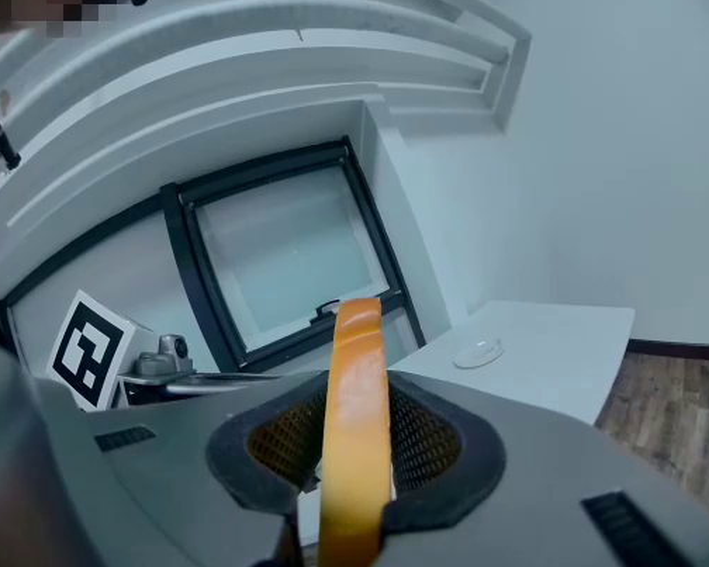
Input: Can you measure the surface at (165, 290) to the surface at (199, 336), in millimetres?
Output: About 265 millimetres apart.
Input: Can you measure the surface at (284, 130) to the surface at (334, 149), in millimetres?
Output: About 275 millimetres apart.
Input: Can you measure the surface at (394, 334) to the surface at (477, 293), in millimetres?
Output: About 480 millimetres apart.
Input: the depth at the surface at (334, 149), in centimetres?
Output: Around 94.1 centimetres.
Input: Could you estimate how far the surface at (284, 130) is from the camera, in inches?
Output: Depth: 29.3 inches.
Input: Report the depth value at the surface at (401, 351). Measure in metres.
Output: 1.152 metres, roughly.
